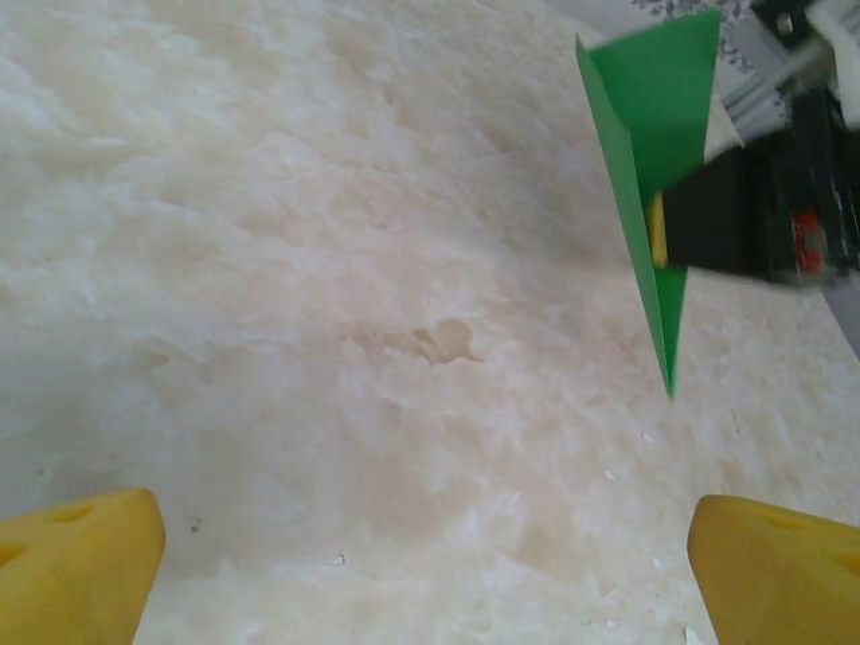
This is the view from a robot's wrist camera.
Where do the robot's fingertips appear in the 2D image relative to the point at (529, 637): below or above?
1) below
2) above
2
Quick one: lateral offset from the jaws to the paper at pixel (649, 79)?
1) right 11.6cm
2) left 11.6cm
1
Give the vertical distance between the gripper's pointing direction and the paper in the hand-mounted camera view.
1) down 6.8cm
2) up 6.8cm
2
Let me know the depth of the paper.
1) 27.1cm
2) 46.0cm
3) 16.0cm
1
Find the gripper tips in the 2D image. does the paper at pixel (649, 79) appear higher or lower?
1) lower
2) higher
2
